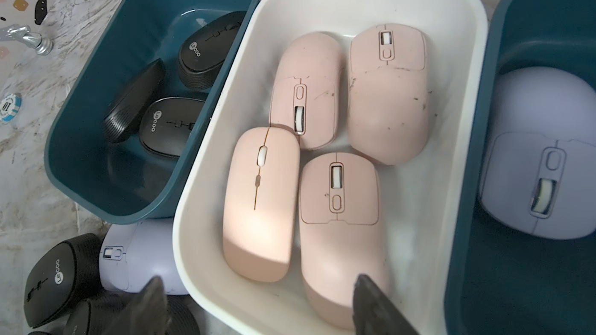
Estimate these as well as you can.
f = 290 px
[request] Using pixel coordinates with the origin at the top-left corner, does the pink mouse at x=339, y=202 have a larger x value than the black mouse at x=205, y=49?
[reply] Yes
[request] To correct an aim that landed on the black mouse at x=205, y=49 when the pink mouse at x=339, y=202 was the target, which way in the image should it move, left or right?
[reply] Right
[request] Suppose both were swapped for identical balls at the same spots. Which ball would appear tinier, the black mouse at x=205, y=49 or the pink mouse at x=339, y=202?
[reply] The black mouse
